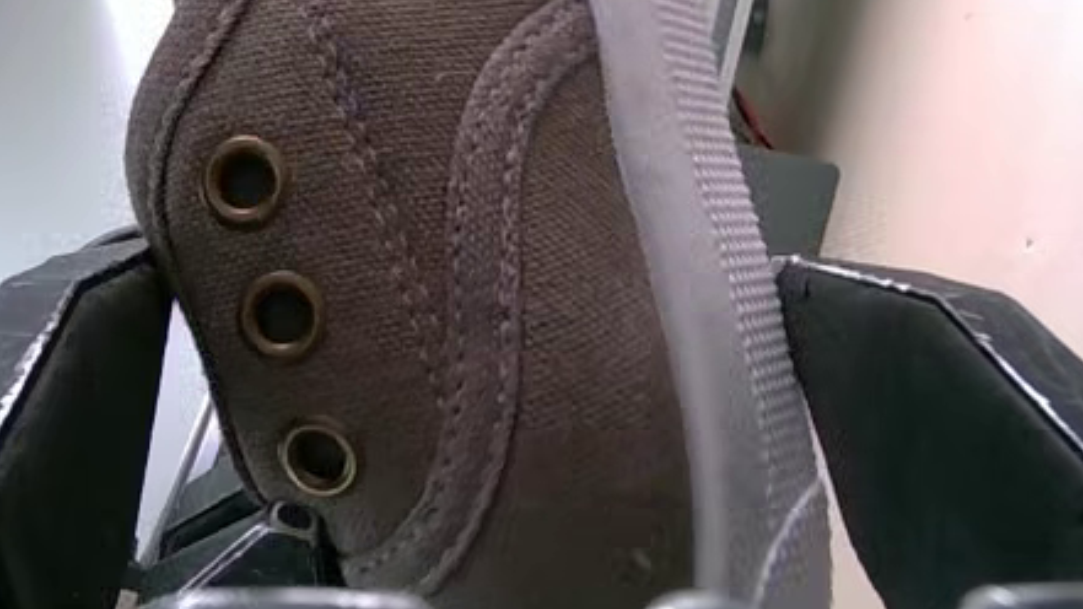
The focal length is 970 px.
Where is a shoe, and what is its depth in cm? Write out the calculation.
Position in the image: (428, 62)
Edges: (136, 206), (715, 81)
Apparent size = sqrt((715 - 136)^2 + (206 - 81)^2) = 592 px
True size: about 5.8 cm
Depth = focal length * true size / apparent size = 970 * 5.8 / 592 = 9.5 cm
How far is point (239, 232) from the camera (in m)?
0.09
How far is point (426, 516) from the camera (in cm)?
9.7
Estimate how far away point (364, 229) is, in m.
0.09
